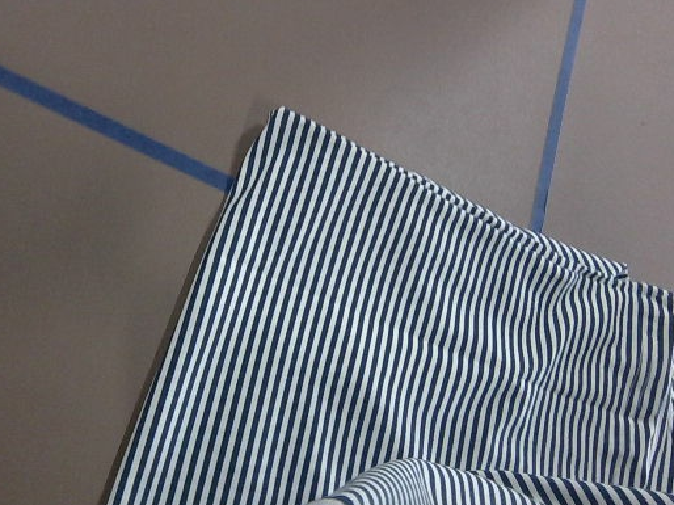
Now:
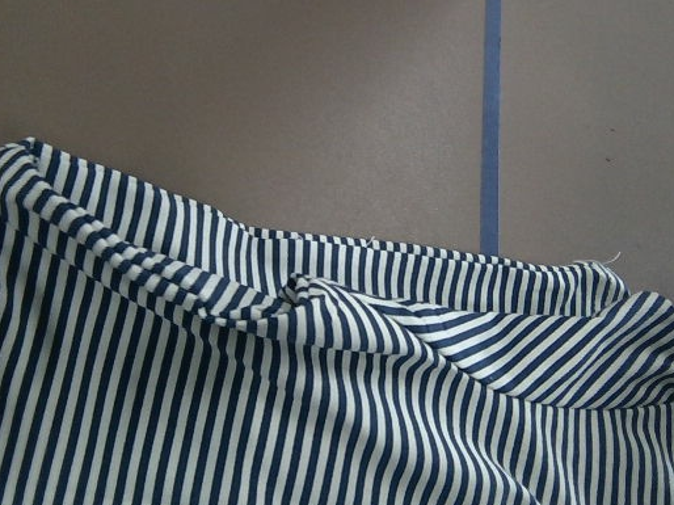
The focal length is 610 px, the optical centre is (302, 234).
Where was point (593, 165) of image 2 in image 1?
[633, 122]
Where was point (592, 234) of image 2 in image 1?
[622, 167]
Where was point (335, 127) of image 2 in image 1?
[458, 53]
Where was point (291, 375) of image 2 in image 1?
[411, 197]
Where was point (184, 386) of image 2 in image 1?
[345, 187]
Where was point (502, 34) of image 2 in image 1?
[584, 16]
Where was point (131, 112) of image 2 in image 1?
[330, 13]
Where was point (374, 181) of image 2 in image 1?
[479, 94]
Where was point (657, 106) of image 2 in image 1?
out of view
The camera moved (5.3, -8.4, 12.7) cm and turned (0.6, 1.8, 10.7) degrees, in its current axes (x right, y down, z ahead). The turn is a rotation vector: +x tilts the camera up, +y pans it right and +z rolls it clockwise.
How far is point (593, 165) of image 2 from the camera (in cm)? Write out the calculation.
Match in image 1: (633, 122)
Lens distortion: small
With the camera's turn undone = (633, 122) rotated by (-0.6, -1.8, -10.7) degrees = (583, 74)
Parallax in y = 74 − 165 = -91 px
Pixels from centre = 74 − 234 = -160 px
Depth = (focal length × move down − pixels from centre × move ahead) ÷ parallax = (610 × (-8.4) − (-160) × 12.7) ÷ (-91) = (-5124 − (-2032)) ÷ (-91) = -3092 ÷ (-91) = 34.0 cm
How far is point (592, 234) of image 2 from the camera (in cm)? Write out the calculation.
Match in image 1: (622, 167)
Lens distortion: small
With the camera's turn undone = (622, 167) rotated by (-0.6, -1.8, -10.7) degrees = (581, 119)
Parallax in y = 119 − 234 = -115 px
Pixels from centre = 119 − 234 = -115 px
Depth = (focal length × move down − pixels from centre × move ahead) ÷ parallax = (610 × (-8.4) − (-115) × 12.7) ÷ (-115) = (-5124 − (-1460.5)) ÷ (-115) = -3663.5 ÷ (-115) = 31.9 cm
